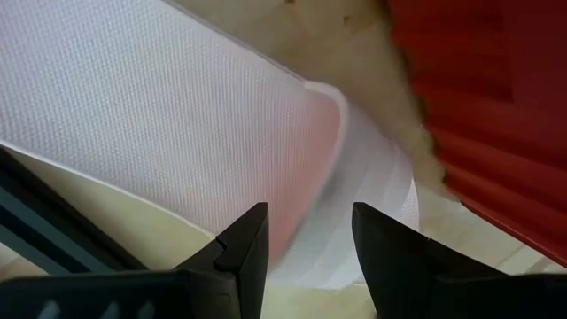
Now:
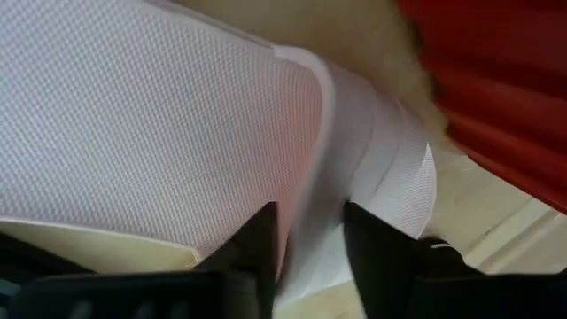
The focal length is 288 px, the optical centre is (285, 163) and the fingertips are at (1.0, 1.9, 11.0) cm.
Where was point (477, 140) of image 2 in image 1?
[468, 188]
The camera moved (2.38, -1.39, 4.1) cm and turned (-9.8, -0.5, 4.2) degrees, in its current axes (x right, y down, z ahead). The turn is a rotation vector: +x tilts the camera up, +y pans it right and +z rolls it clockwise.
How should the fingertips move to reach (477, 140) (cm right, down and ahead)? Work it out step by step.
Match in image 1: (468, 188)
Lens distortion: small
Corrected for the turn = (468, 188) rotated by (9.8, 0.5, -4.2) degrees = (472, 125)
Shift in y = 125 − 140 = -15 px
Pixels from centre = 125 − 163 = -38 px
Depth = (focal length × move down − pixels from centre × move ahead) ÷ shift = (288 × (-1.39) − (-38) × 4.1) ÷ (-15) = (-400.32 − (-155.8)) ÷ (-15) = -244.52 ÷ (-15) = 16.3 cm
Right of the camera = (x − centre x) × depth ÷ focal length = (477 − 285) × 16.3 ÷ 288 = 10.9 cm
Down from the camera = (y − centre y) × depth ÷ focal length = (140 − 163) × 16.3 ÷ 288 = -1.3 cm
Offset = (right, down, depth) − fingertips = (10.9, -1.3, 16.3) − (1.0, 1.9, 11.0) = (9.9, -3.2, 5.3) cm
If I closed now, would that point be between the fingertips? no
